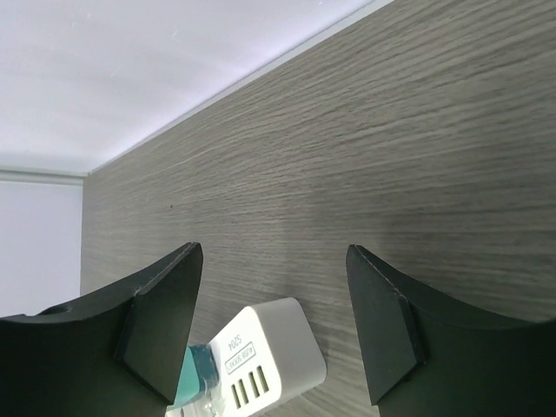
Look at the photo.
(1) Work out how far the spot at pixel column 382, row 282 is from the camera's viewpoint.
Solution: 9.6 centimeters
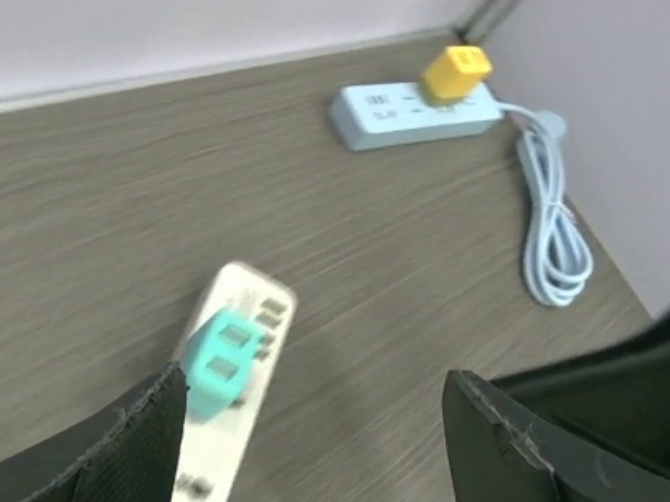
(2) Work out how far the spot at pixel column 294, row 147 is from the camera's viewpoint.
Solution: 48.2 centimeters
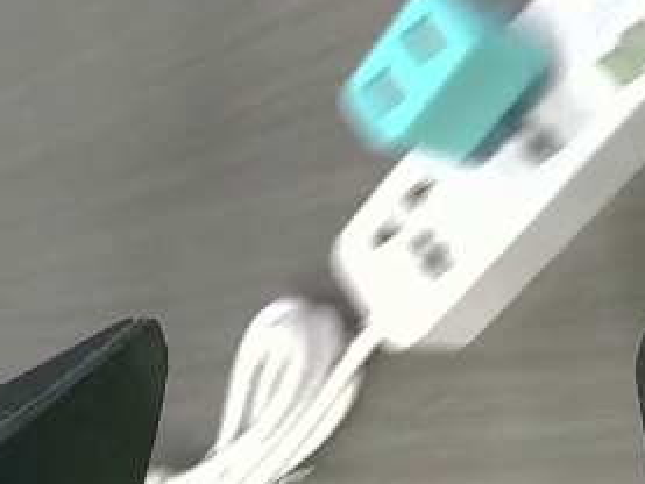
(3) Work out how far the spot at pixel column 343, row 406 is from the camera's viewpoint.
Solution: 33.2 centimeters
